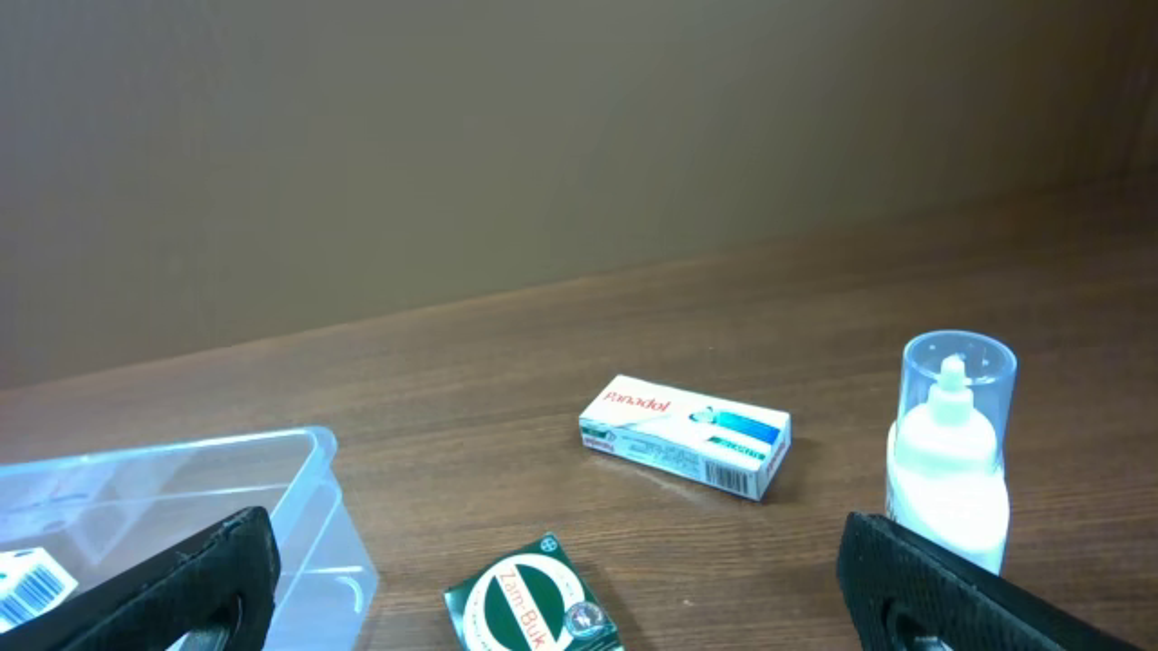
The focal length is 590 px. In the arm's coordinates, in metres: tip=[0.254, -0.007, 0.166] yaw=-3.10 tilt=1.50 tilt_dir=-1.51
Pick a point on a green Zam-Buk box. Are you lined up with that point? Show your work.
Green Zam-Buk box: at (525, 608)
Spot straight below the gripper: below the picture
Offset right in the picture ≈ -0.054 m
Offset up in the picture ≈ 0.100 m
Picture right, in the arm's axes = (cos(yaw), sin(yaw)) = (cos(-3.10), sin(-3.10)) = (-0.999, -0.042)
Picture up, in the arm's axes = (-sin(yaw), cos(yaw)) = (0.042, -0.999)
Move = offset right × picture right + offset up × picture up = -0.054 × (-0.999, -0.042) + 0.100 × (0.042, -0.999) = (0.058, -0.098) m
Goal = tip + move = (0.254, -0.007) + (0.058, -0.098) = (0.312, -0.105) m
Distance to move = √(0.058² + (-0.098)²) = 0.114 m
Lined up (within 0.02 m)? 0.114 ≥ 0.02, so no
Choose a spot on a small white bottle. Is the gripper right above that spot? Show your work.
Small white bottle: at (947, 494)
Spot straight below the gripper: below the picture
Offset right in the picture ≈ 0.102 m
Offset up in the picture ≈ 0.069 m
Picture right, in the arm's axes = (cos(yaw), sin(yaw)) = (cos(-3.10), sin(-3.10)) = (-0.999, -0.042)
Picture up, in the arm's axes = (-sin(yaw), cos(yaw)) = (0.042, -0.999)
Move = offset right × picture right + offset up × picture up = 0.102 × (-0.999, -0.042) + 0.069 × (0.042, -0.999) = (-0.099, -0.073) m
Goal = tip + move = (0.254, -0.007) + (-0.099, -0.073) = (0.155, -0.080) m
Distance to move = √((-0.099)² + (-0.073)²) = 0.123 m
Lined up (within 0.02 m)? 0.123 ≥ 0.02, so no
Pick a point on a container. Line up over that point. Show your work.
Container: at (102, 507)
Spot straight below the gripper: below the picture
Offset right in the picture ≈ -0.314 m
Offset up in the picture ≈ 0.181 m
Picture right, in the arm's axes = (cos(yaw), sin(yaw)) = (cos(-3.10), sin(-3.10)) = (-0.999, -0.042)
Picture up, in the arm's axes = (-sin(yaw), cos(yaw)) = (0.042, -0.999)
Move = offset right × picture right + offset up × picture up = -0.314 × (-0.999, -0.042) + 0.181 × (0.042, -0.999) = (0.321, -0.168) m
Goal = tip + move = (0.254, -0.007) + (0.321, -0.168) = (0.575, -0.175) m
Distance to move = √(0.321² + (-0.168)²) = 0.362 m
Lined up already (within 0.02 m)? 0.362 ≥ 0.02, so no
